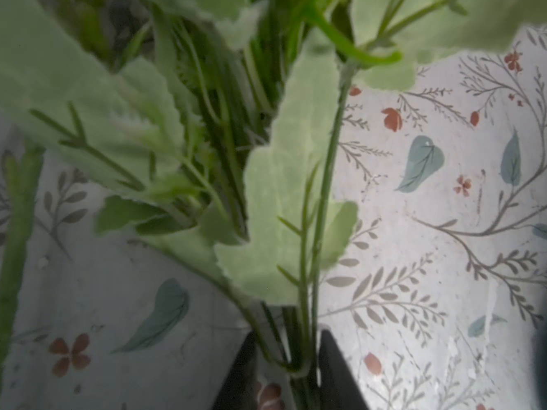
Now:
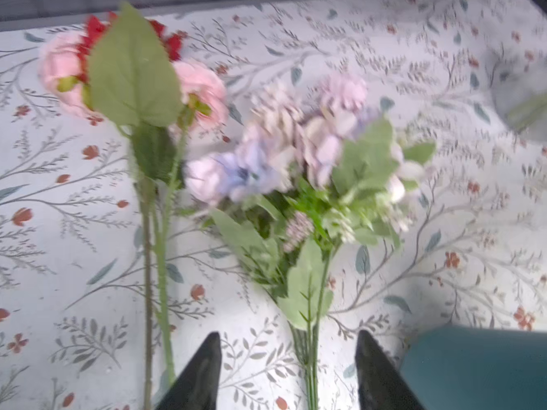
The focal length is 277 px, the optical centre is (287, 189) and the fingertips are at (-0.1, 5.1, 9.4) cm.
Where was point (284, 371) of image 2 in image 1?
[381, 313]
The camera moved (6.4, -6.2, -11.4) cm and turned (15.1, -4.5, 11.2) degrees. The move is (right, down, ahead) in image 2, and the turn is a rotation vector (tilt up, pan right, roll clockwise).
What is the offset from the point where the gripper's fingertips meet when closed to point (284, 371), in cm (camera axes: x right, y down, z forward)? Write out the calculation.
In image 1: (381, 313)
Lens distortion: small
Without the rotation = (381, 313) rotated by (-15.1, 4.5, -11.2) degrees = (460, 392)
Shift in x = 460 - 284 = 176 px
Pixels from centre = 460 - 287 = 173 px
Depth = (focal length · move right - pixels from centre · move ahead) / shift = (277 · 6.4 - 173 · (-11.4)) / 176 = (1772.8 - (-1972.2)) / 176 = 3745 / 176 = 21.3 cm
Right of the camera ≈ -0.2 cm
Down from the camera ≈ 13.2 cm
From the fingertips = (right, down, depth) - fingertips = (-0.2, 13.2, 21.3) - (-0.1, 5.1, 9.4) = (-0.1, 8.1, 11.9) cm
Between the fingers? no
